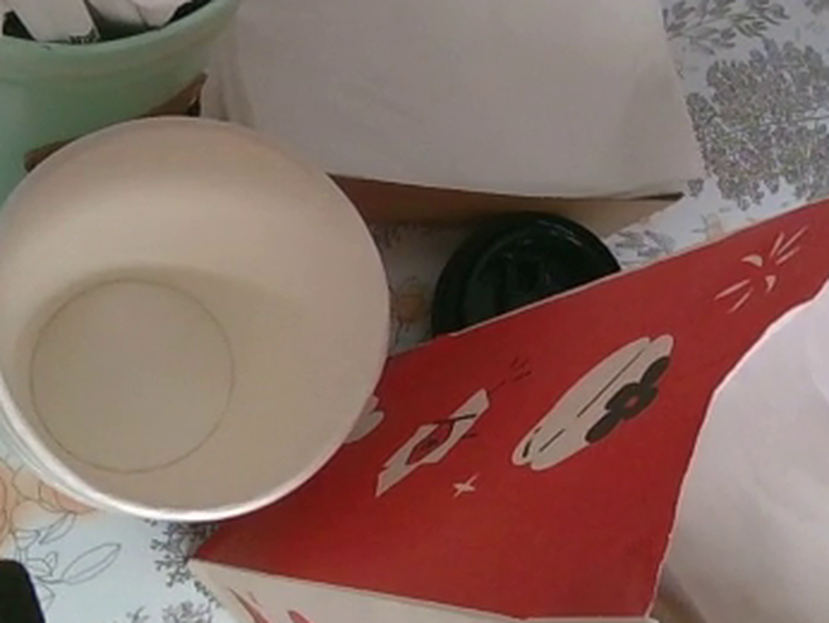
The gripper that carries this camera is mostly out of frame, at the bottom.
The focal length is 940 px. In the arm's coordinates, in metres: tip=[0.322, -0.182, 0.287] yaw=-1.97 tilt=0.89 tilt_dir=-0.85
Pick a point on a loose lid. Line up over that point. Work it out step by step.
Loose lid: at (523, 267)
Spot straight below the gripper: (128, 581)
Offset right in the picture: about 0.141 m
Offset up in the picture: about 0.123 m
Picture right, in the arm's axes = (cos(yaw), sin(yaw)) = (cos(-1.97), sin(-1.97)) = (-0.389, -0.921)
Picture up, in the arm's axes = (-sin(yaw), cos(yaw)) = (0.921, -0.389)
Move = offset right * picture right + offset up * picture up = 0.141 * (-0.389, -0.921) + 0.123 * (0.921, -0.389) = (0.058, -0.178) m
New position = tip + move = (0.322, -0.182) + (0.058, -0.178) = (0.380, -0.360) m
Length of the move = sqrt(0.058^2 + (-0.178)^2) = 0.187 m
Lined up before moving (within 0.02 m)? 0.187 >= 0.02, so no
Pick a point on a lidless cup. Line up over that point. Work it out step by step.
Lidless cup: at (180, 315)
Spot straight below the gripper: (128, 581)
Offset right in the picture: about 0.001 m
Offset up in the picture: about 0.083 m
Picture right, in the arm's axes = (cos(yaw), sin(yaw)) = (cos(-1.97), sin(-1.97)) = (-0.389, -0.921)
Picture up, in the arm's axes = (-sin(yaw), cos(yaw)) = (0.921, -0.389)
Move = offset right * picture right + offset up * picture up = 0.001 * (-0.389, -0.921) + 0.083 * (0.921, -0.389) = (0.076, -0.033) m
New position = tip + move = (0.322, -0.182) + (0.076, -0.033) = (0.398, -0.215) m
Length of the move = sqrt(0.076^2 + (-0.033)^2) = 0.083 m
Lined up before moving (within 0.02 m)? 0.083 >= 0.02, so no
